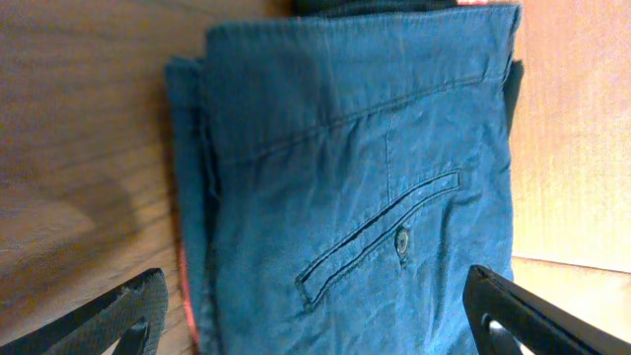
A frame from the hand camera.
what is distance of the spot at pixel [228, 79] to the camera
About 9.6 cm from the camera.

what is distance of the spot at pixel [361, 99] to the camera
About 14.3 cm from the camera.

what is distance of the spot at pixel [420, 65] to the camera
About 16.6 cm from the camera.

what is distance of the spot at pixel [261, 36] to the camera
About 10.0 cm from the camera.

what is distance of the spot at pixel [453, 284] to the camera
About 21.3 cm from the camera.

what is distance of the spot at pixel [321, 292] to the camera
About 13.5 cm from the camera.

